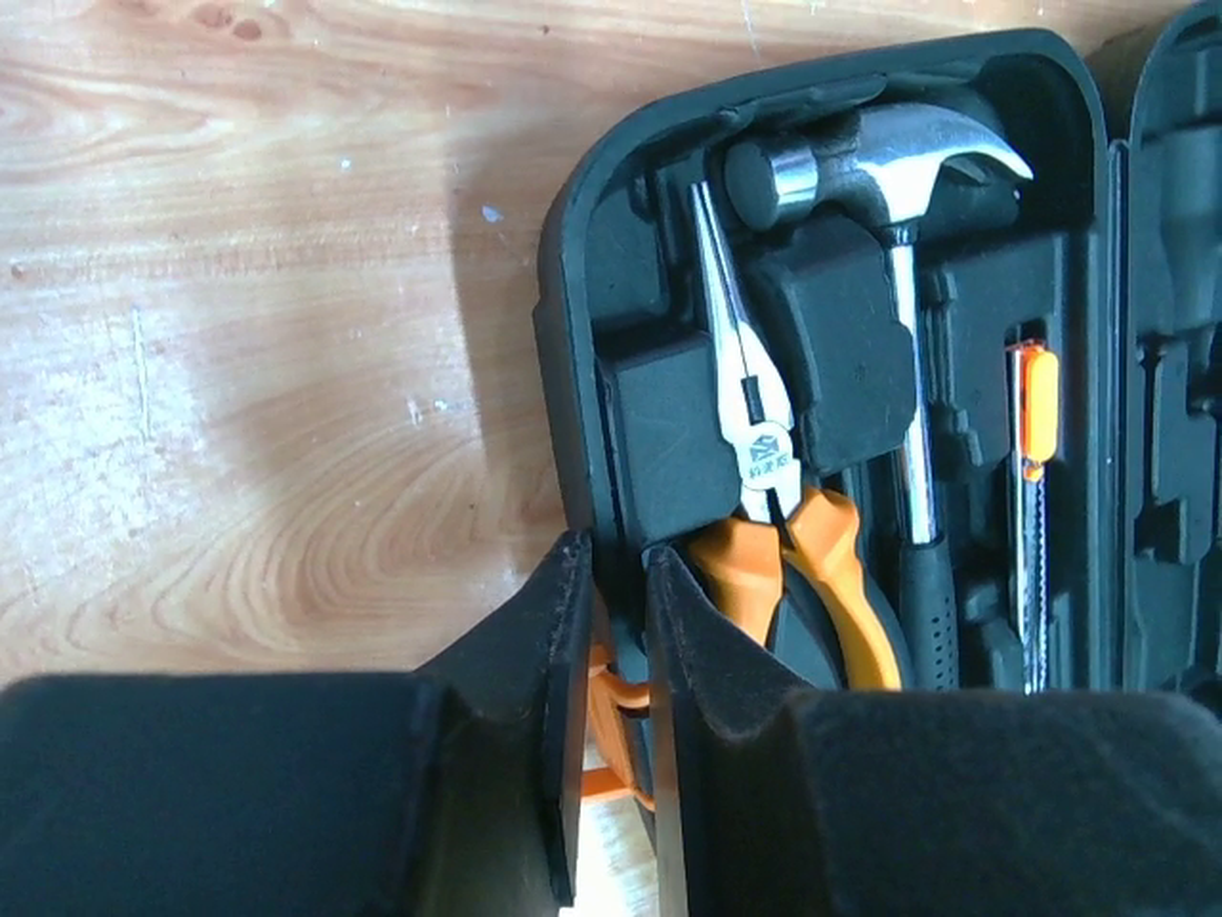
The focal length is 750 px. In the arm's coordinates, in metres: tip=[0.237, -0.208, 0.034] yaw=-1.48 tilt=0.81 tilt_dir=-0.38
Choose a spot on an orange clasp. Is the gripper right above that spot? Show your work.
Orange clasp: at (611, 707)
Where the gripper would land: (572, 526)
Gap right in the image ≈ -0.004 m
Gap up in the image ≈ -0.029 m
Image right, in the arm's axes = (cos(yaw), sin(yaw)) = (cos(-1.48), sin(-1.48)) = (0.091, -0.996)
Image up, in the arm's axes = (-sin(yaw), cos(yaw)) = (0.996, 0.091)
Move = gap right × image right + gap up × image up = -0.004 × (0.091, -0.996) + (-0.029) × (0.996, 0.091) = (-0.029, 0.001) m
Goal = tip + move = (0.237, -0.208) + (-0.029, 0.001) = (0.208, -0.207) m
Distance to move = √((-0.029)² + 0.001²) = 0.029 m
Lined up (within 0.02 m)? 0.029 ≥ 0.02, so no
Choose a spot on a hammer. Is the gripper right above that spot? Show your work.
Hammer: at (900, 172)
Where the gripper would land: (572, 526)
Gap right in the image ≈ 0.063 m
Gap up in the image ≈ 0.080 m
Image right, in the arm's axes = (cos(yaw), sin(yaw)) = (cos(-1.48), sin(-1.48)) = (0.091, -0.996)
Image up, in the arm's axes = (-sin(yaw), cos(yaw)) = (0.996, 0.091)
Move = gap right × image right + gap up × image up = 0.063 × (0.091, -0.996) + 0.080 × (0.996, 0.091) = (0.085, -0.055) m
Goal = tip + move = (0.237, -0.208) + (0.085, -0.055) = (0.322, -0.263) m
Distance to move = √(0.085² + (-0.055)²) = 0.101 m
Lined up (within 0.02 m)? 0.101 ≥ 0.02, so no
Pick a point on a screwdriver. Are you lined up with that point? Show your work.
Screwdriver: at (1035, 411)
Where the gripper would land: (572, 526)
Gap right in the image ≈ 0.113 m
Gap up in the image ≈ 0.027 m
Image right, in the arm's axes = (cos(yaw), sin(yaw)) = (cos(-1.48), sin(-1.48)) = (0.091, -0.996)
Image up, in the arm's axes = (-sin(yaw), cos(yaw)) = (0.996, 0.091)
Move = gap right × image right + gap up × image up = 0.113 × (0.091, -0.996) + 0.027 × (0.996, 0.091) = (0.037, -0.110) m
Goal = tip + move = (0.237, -0.208) + (0.037, -0.110) = (0.274, -0.318) m
Distance to move = √(0.037² + (-0.110)²) = 0.116 m
Lined up (within 0.02 m)? 0.116 ≥ 0.02, so no
